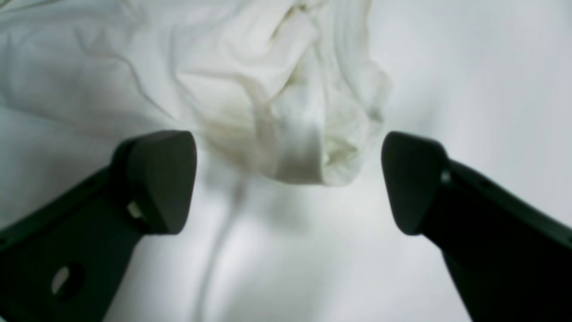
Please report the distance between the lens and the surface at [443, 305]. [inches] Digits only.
8.6
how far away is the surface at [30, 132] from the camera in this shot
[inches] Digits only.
7.3
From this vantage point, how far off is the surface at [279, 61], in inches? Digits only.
7.8
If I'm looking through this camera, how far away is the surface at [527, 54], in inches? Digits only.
9.3
